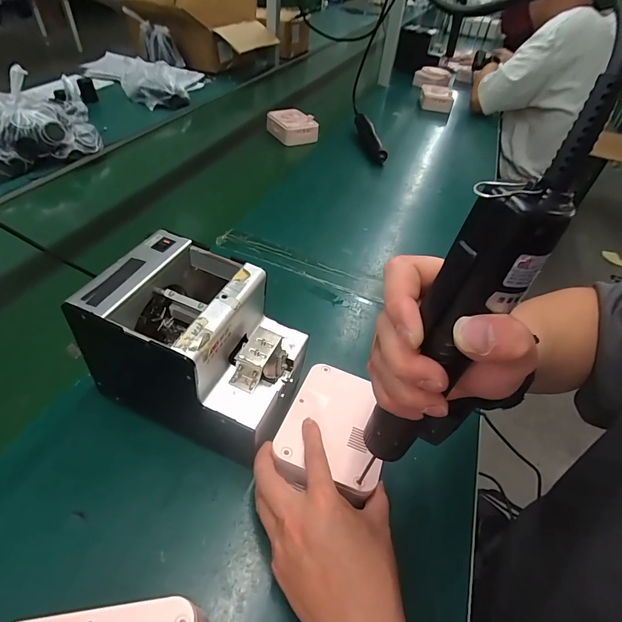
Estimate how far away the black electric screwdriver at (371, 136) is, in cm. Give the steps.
Edges: (356, 114), (382, 164)
Actual size across the line of sight ≈ 14.8 cm
Size in the image = √((382 − 356)² + (164 − 114)²) = 56 px
Focal length ≈ 380 px
Distance = focal length × actual size / size in the image = 380 × 14.8 / 56 = 100.4 cm
